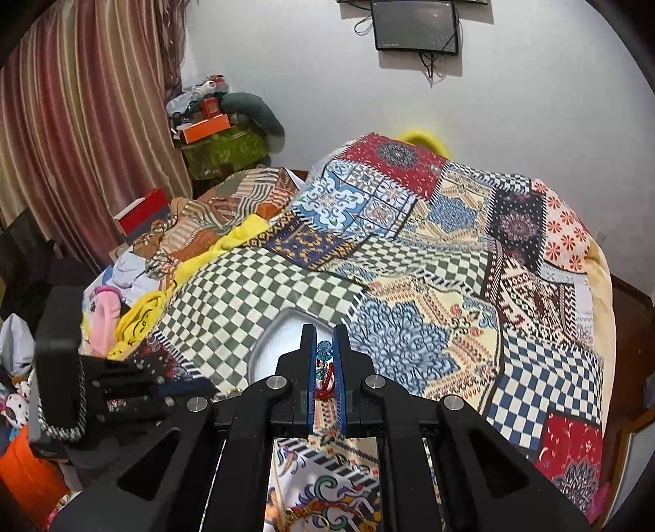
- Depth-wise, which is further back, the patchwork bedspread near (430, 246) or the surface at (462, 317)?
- the patchwork bedspread near (430, 246)
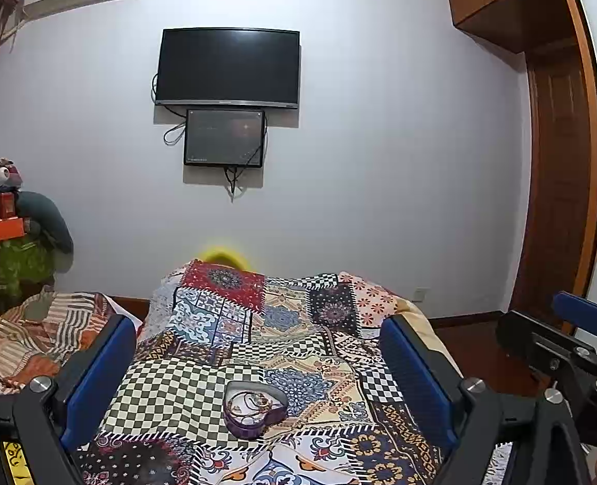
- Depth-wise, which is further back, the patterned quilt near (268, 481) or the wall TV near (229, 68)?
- the wall TV
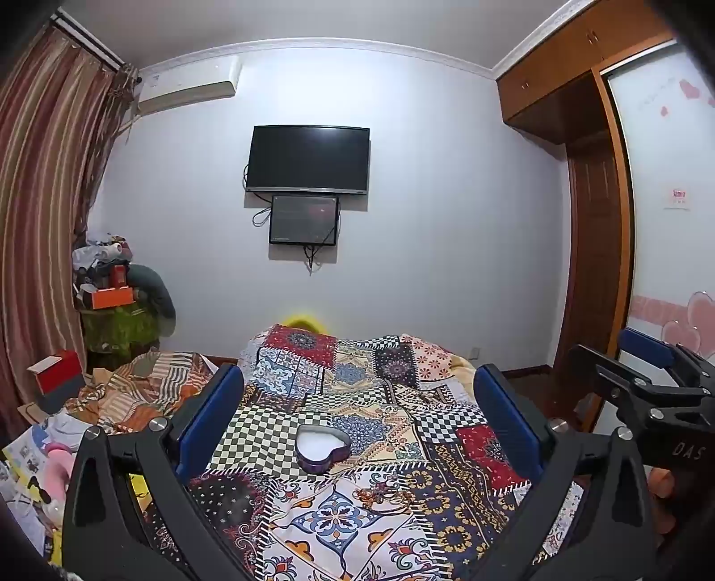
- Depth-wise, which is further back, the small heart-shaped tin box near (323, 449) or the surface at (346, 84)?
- the surface at (346, 84)
